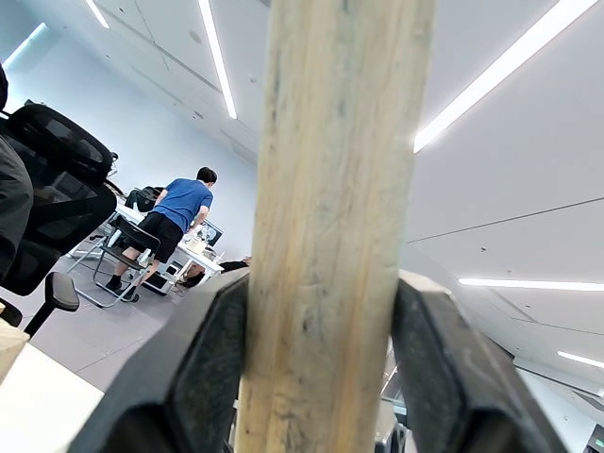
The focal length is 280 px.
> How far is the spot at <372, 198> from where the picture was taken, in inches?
3.0 inches
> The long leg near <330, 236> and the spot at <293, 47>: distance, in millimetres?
50 millimetres
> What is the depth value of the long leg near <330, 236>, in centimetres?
7.6 centimetres
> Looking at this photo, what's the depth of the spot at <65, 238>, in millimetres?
1049 millimetres
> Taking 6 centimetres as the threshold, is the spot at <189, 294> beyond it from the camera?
yes
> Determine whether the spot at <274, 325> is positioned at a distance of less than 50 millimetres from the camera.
no
